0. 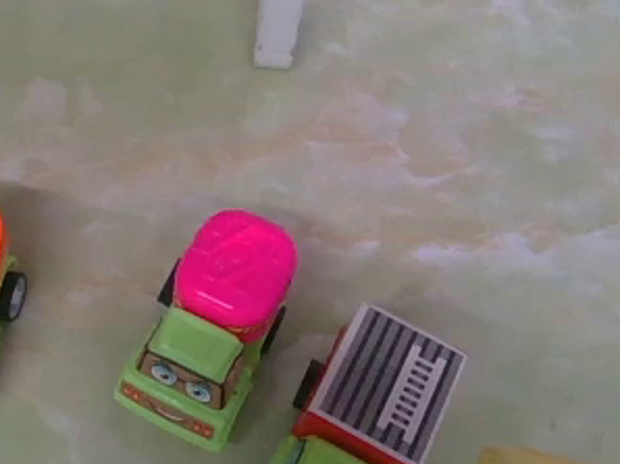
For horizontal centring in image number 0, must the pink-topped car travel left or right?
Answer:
right
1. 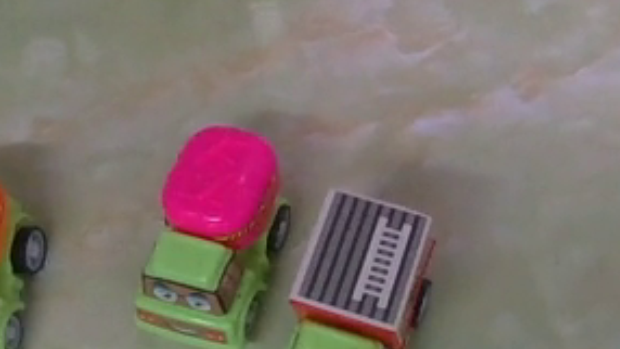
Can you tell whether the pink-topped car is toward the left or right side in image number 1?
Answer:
left
